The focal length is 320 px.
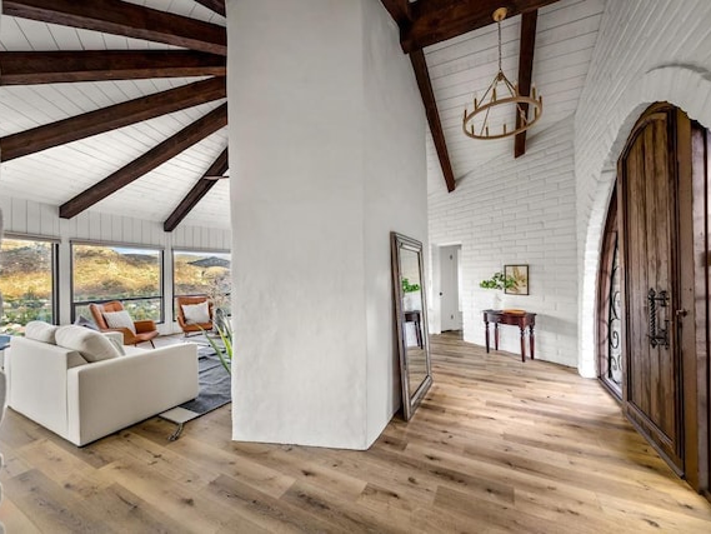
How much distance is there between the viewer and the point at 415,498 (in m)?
1.83

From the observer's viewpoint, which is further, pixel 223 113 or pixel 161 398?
pixel 223 113

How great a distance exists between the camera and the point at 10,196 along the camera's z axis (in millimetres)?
4834

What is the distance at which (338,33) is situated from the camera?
237cm

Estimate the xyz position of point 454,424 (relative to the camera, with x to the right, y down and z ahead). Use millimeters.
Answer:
(837, 1324, 2637)

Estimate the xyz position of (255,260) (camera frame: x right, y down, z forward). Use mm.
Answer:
(-766, -49, 2486)

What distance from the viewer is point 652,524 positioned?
158 cm

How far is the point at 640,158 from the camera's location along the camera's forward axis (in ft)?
7.87

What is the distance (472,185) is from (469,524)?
4890 millimetres

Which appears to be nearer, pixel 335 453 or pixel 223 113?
pixel 335 453

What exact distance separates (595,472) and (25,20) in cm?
515

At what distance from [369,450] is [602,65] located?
4.05 meters

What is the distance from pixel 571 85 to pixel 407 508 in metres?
4.62

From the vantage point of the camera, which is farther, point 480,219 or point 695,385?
point 480,219

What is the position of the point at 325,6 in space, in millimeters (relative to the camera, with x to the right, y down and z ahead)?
(-218, -1951, 2391)

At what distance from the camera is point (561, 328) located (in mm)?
4134

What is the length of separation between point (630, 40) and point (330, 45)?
2259 millimetres

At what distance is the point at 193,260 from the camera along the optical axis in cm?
756

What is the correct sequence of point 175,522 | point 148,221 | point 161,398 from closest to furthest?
point 175,522 → point 161,398 → point 148,221

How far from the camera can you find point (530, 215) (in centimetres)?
452

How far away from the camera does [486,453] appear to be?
2220 millimetres

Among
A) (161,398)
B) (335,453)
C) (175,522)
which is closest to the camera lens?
(175,522)

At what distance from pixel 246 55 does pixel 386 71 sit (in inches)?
46.1
